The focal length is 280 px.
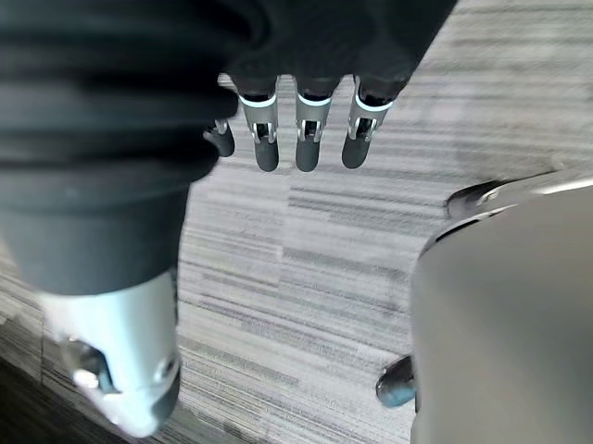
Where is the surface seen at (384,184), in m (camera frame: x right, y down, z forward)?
(0.191, -0.097, 0.565)

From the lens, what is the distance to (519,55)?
48.0 centimetres

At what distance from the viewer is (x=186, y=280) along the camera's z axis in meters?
0.76

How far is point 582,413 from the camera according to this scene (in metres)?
0.10

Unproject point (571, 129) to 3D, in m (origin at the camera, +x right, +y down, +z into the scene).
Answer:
(0.480, -0.177, 0.468)

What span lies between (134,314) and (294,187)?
593 mm

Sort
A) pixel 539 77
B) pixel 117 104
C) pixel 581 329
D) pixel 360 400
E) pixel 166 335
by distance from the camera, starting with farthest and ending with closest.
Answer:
pixel 360 400, pixel 539 77, pixel 581 329, pixel 166 335, pixel 117 104

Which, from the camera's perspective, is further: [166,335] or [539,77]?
[539,77]

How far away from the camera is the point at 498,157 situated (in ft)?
1.64

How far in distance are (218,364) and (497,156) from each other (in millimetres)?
785

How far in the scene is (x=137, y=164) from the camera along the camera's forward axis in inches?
2.06

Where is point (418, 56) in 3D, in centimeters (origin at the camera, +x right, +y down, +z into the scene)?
(3.5, -4.8, 7.7)

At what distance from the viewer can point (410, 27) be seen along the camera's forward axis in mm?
66

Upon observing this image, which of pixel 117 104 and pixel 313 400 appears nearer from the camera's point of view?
pixel 117 104

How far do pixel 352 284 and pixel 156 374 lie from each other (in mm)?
567

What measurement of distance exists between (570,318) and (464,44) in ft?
1.86

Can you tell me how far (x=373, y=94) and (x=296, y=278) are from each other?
56.1 cm

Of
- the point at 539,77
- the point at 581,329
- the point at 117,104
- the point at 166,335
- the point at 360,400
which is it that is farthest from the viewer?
the point at 360,400

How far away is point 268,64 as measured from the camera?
7.0cm

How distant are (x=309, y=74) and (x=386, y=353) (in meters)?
0.64

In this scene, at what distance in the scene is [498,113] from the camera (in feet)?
1.63

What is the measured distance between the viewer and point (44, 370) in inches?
36.77

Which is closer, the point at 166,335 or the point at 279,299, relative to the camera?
the point at 166,335
